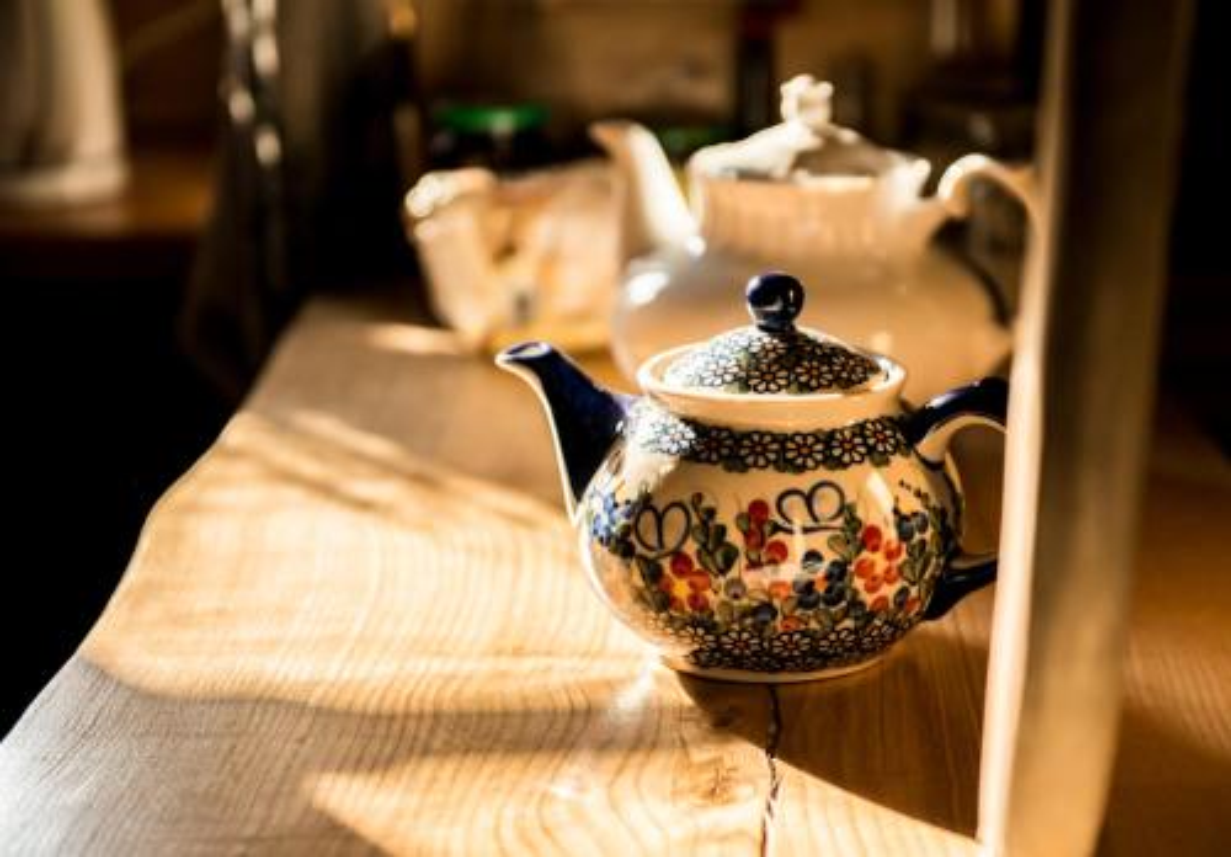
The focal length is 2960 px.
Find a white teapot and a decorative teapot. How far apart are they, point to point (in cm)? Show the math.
White teapot: at (808, 235), depth ~ 145.2 cm
Decorative teapot: at (764, 496), depth ~ 112.7 cm
Gap in the image plane ~ 12.7 cm
Depth gap = 145.2 - 112.7 = 32.5 cm
Distance = sqrt(gap in the image plane**2 + depth gap**2) = sqrt(12.7**2 + 32.5**2) = 34.9 cm
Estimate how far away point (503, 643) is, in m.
1.229
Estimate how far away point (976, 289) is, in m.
1.506
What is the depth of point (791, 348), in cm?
115.7
